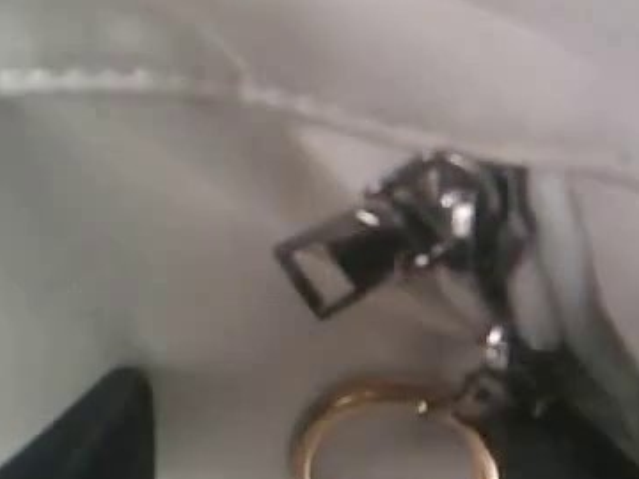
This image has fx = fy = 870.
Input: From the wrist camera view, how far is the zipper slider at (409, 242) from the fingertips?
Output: 3.8 centimetres, roughly.
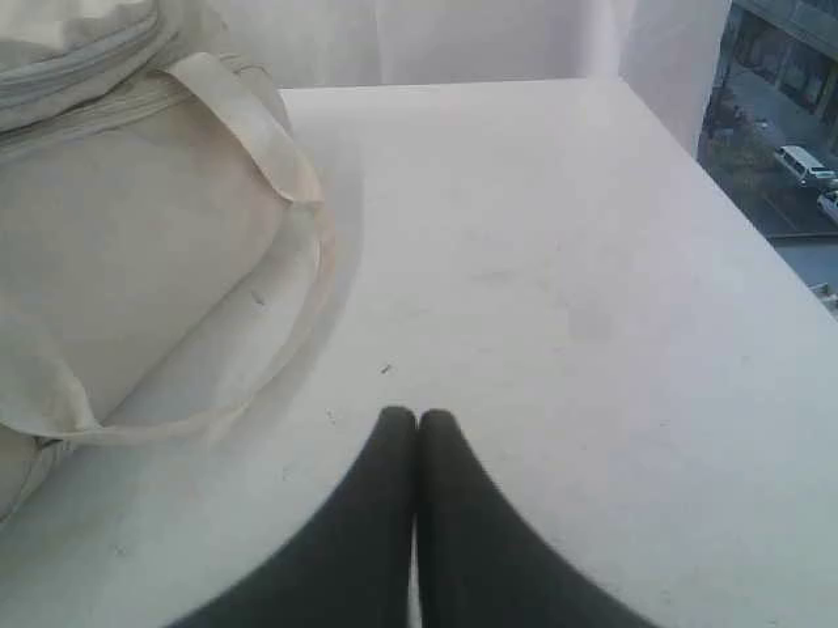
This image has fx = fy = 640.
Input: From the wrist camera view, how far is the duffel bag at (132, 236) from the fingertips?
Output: 26.8 centimetres, roughly.
